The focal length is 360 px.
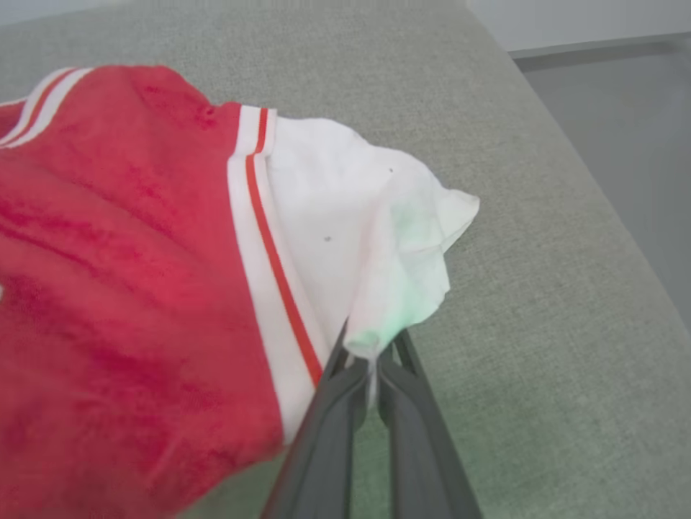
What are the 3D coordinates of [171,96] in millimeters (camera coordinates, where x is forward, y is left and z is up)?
(170, 82, 77)

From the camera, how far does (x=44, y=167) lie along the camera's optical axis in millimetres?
145

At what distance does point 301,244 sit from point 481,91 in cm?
17.3

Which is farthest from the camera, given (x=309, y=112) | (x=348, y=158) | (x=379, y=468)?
(x=309, y=112)

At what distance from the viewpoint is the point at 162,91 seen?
16.9 centimetres

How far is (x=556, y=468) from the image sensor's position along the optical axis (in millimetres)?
139

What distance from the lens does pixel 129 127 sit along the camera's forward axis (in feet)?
0.50

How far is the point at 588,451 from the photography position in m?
0.14

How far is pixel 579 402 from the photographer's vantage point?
0.15 metres

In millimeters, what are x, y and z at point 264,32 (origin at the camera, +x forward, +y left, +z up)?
(246, 56, 156)

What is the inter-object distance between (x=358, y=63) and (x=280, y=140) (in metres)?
0.11

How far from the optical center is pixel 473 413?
145 mm

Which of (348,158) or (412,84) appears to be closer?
(348,158)

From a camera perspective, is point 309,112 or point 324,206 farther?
point 309,112

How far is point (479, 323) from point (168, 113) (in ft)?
0.57

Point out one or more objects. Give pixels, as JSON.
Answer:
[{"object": "sleeve hem", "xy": [368, 335]}]

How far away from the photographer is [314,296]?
0.471 feet

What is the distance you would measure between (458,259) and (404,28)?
0.19m
